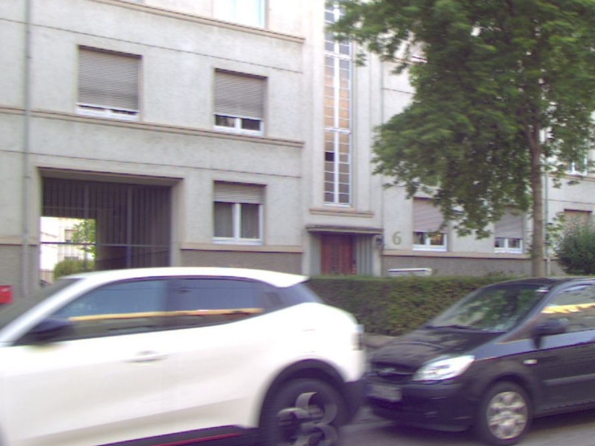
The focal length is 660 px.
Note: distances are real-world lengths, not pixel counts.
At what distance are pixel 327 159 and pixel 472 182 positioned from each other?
846cm

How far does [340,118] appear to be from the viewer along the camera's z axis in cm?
2121

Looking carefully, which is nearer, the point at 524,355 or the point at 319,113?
the point at 524,355

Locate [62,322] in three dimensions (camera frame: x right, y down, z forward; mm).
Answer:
(-1516, 623, 4329)

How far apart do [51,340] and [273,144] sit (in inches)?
603

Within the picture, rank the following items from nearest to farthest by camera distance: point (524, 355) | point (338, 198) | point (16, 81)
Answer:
point (524, 355), point (16, 81), point (338, 198)

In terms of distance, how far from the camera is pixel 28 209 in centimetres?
1616

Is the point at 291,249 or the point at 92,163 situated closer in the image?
the point at 92,163

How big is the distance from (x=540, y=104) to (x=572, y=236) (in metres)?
10.9

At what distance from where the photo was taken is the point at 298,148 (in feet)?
64.4

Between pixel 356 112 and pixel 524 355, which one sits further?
pixel 356 112

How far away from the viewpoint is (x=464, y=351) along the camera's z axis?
18.7ft

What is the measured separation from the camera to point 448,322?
6.20 m

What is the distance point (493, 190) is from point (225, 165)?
7651 mm

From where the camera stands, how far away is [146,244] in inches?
786

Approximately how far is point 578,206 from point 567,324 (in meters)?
20.2

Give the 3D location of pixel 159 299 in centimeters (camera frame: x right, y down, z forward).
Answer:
(-95, 50, 456)

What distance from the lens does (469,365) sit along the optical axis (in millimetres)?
5643

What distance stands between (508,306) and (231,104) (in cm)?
1289

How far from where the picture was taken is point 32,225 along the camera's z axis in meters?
16.2

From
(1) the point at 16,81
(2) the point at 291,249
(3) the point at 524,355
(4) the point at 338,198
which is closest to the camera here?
(3) the point at 524,355

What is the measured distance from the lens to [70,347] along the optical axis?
4238mm

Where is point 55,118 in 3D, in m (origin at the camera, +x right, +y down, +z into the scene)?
(-5.88, -2.44, 16.55)
